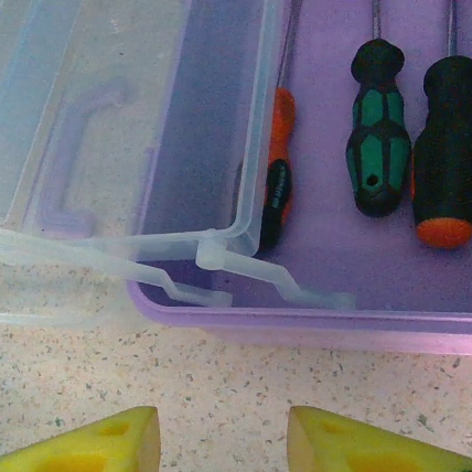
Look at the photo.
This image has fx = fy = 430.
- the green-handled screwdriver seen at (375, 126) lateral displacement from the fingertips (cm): right: 7.3
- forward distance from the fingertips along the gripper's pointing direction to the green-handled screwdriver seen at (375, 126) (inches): 5.7
